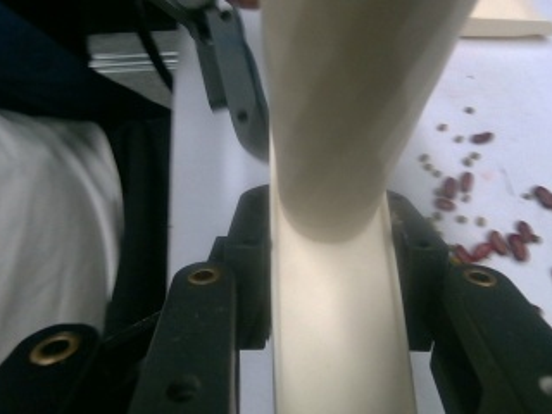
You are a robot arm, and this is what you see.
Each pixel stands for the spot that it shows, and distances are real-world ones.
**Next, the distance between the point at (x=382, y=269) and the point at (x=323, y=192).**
The distance separating the point at (x=382, y=269) and the point at (x=323, y=192) is roughly 2.1cm.

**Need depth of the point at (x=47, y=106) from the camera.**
The camera sees the point at (x=47, y=106) at a depth of 27.0cm.

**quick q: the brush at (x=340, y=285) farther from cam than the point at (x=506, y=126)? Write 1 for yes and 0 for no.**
0

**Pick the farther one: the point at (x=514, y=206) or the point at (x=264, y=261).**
Checking the point at (x=514, y=206) against the point at (x=264, y=261), the farther from the camera turns out to be the point at (x=514, y=206).

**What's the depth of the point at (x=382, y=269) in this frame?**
In this image, the depth of the point at (x=382, y=269) is roughly 8.2cm.

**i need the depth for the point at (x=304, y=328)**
Looking through the camera, the point at (x=304, y=328) is about 7.5cm away.

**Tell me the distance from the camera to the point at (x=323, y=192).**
The z-distance from the camera to the point at (x=323, y=192) is 8.3cm.

